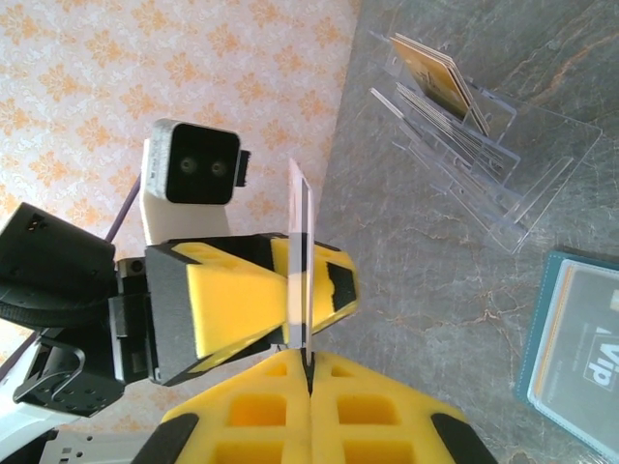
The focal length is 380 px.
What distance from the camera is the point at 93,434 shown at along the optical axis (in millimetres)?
431

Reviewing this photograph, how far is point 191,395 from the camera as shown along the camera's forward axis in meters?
0.768

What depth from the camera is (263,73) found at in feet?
2.332

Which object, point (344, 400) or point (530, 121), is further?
point (530, 121)

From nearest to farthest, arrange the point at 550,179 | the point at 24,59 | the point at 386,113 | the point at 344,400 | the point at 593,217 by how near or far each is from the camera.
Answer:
the point at 344,400
the point at 593,217
the point at 550,179
the point at 386,113
the point at 24,59

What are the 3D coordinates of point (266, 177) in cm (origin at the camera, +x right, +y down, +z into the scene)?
(-9.2, -10.1, 74.6)

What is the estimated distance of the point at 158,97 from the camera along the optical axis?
26.19 inches

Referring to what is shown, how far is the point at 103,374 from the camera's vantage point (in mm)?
249

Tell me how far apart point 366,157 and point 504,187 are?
0.886ft

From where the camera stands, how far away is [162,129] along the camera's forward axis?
0.191 m

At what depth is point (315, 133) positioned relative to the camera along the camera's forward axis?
759 mm

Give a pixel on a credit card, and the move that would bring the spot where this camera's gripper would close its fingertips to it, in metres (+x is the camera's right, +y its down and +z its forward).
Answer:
[300,242], offset (-0.003, -0.032, -0.008)

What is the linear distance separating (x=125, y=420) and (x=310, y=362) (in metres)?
0.825

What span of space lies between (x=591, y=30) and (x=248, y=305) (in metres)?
0.286

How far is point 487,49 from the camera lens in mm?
339

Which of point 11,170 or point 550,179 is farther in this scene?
point 11,170

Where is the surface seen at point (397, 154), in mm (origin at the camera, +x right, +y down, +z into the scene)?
(103, -92, 465)

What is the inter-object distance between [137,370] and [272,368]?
0.126 meters
